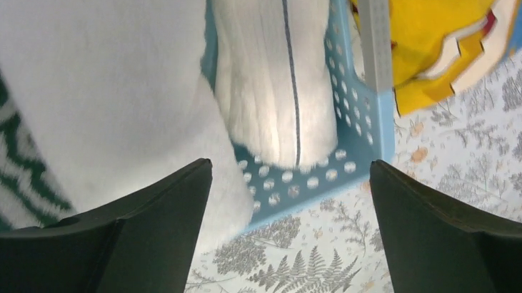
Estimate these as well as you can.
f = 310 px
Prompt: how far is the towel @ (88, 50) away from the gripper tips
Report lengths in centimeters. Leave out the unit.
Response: 9.9

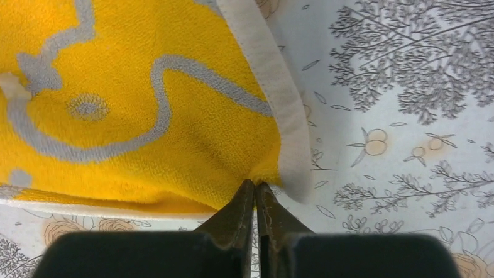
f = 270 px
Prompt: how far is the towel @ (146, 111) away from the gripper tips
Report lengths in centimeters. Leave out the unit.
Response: 7.3

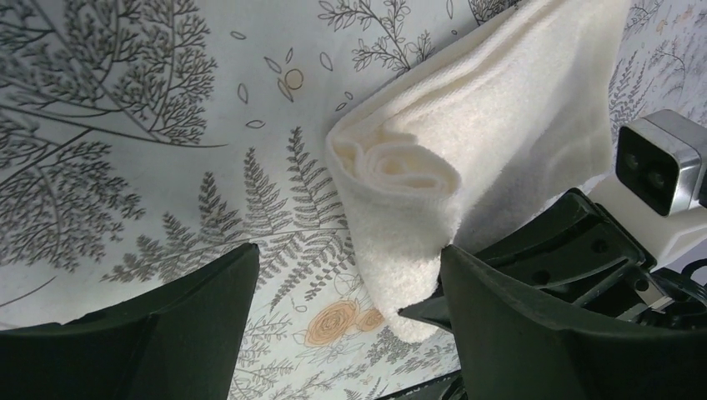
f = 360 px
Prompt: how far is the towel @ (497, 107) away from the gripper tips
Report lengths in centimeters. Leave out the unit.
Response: 11.1

